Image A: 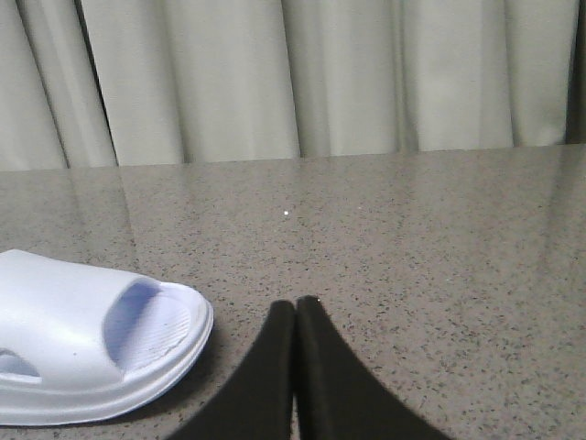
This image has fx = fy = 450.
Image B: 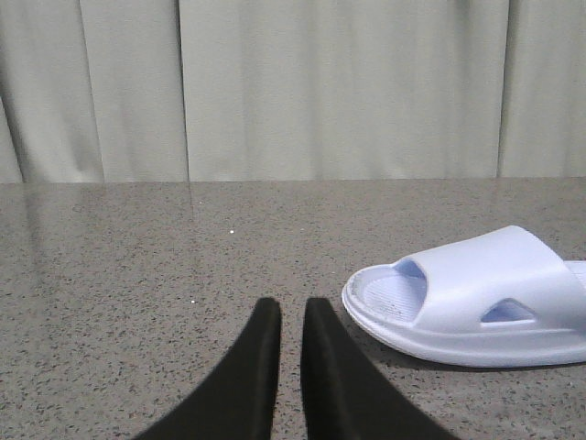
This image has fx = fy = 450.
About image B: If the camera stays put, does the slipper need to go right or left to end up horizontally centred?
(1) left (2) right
(1) left
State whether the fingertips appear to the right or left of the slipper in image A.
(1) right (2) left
(1) right
